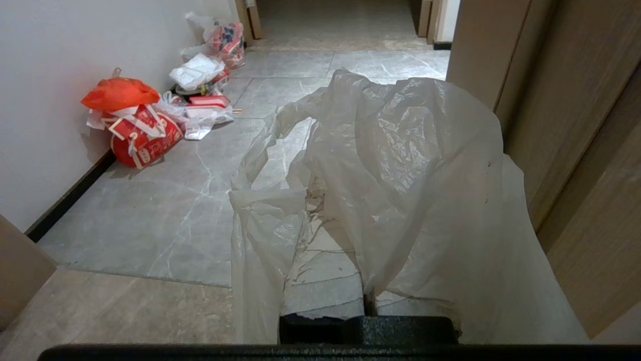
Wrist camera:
Along the optical axis, what's the offset from the point at (116, 94) to the point at (208, 121)?
Answer: 29 centimetres.
depth of the point at (518, 34)
Answer: 19 centimetres.
From this vantage point, how far off is the point at (57, 127)?
Answer: 108 centimetres.
Depth reading at the point at (158, 138)?
Answer: 123 centimetres.
Which is the closer of the two, the point at (400, 61) or the point at (253, 25)?
Answer: The point at (400, 61).
Q: distance between the point at (158, 138) and the point at (400, 61)?
Answer: 129 centimetres.
